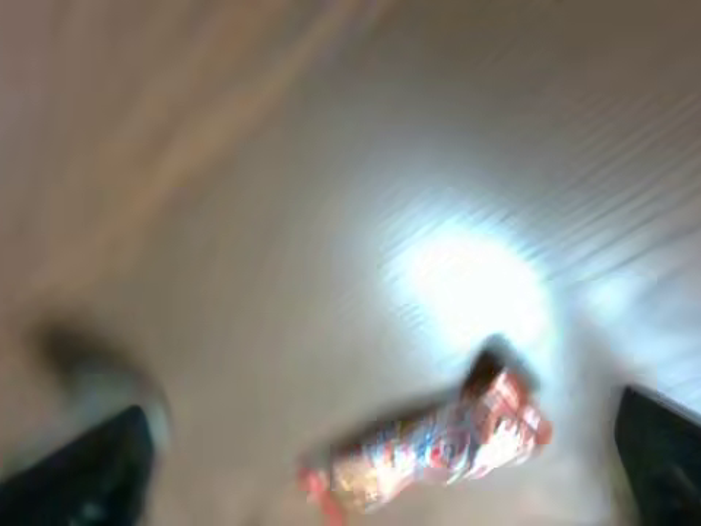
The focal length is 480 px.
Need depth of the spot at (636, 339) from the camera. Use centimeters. about 23.9 cm
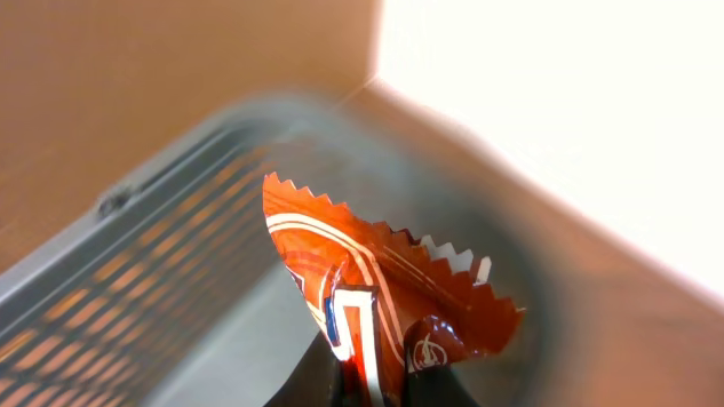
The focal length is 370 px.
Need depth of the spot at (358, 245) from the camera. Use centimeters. about 8.1 cm
